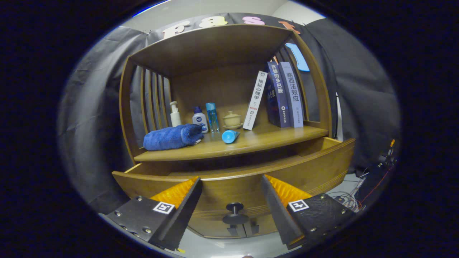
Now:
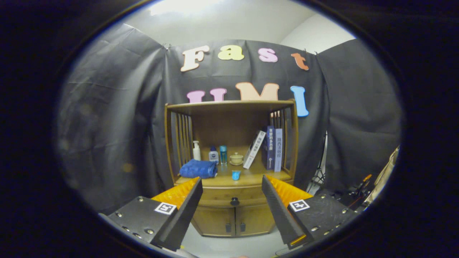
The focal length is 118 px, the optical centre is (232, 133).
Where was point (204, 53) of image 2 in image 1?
[184, 26]
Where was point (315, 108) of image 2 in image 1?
[318, 65]
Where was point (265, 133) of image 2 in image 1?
[267, 72]
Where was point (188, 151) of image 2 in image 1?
[164, 118]
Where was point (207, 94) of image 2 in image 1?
hidden
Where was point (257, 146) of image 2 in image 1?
[258, 91]
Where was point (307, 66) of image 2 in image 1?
[298, 30]
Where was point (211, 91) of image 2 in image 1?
hidden
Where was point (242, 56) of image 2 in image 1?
[225, 22]
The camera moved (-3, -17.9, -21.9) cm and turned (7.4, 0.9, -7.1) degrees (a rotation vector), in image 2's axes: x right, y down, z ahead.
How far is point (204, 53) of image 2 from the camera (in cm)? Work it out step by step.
Match in image 1: (184, 26)
Lens distortion: too large to triangulate
Depth: about 85.2 cm
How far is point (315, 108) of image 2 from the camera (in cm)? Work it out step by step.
Match in image 1: (318, 65)
Lens distortion: too large to triangulate
Depth: about 86.7 cm
